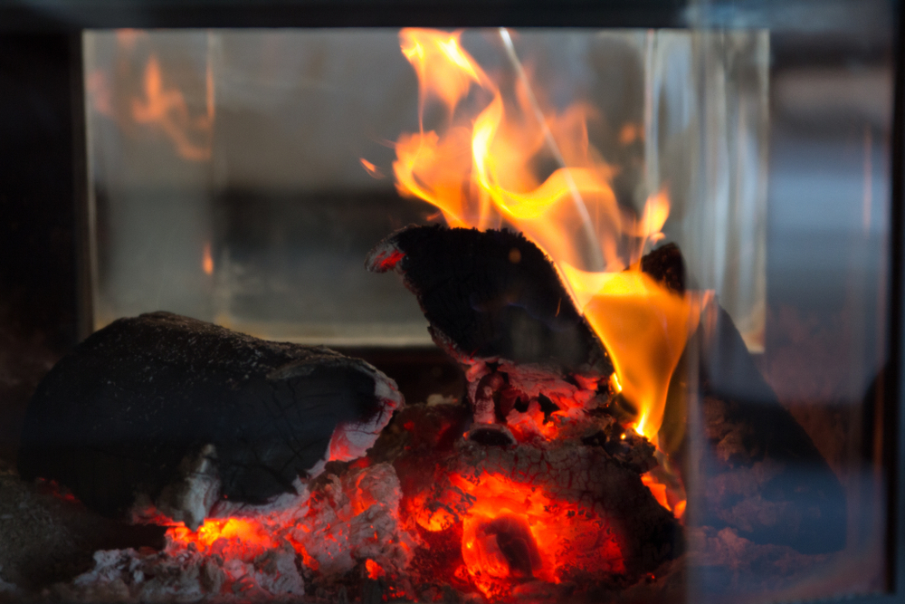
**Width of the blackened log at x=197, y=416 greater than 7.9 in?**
No.

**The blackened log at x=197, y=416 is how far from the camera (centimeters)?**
35.3 cm.

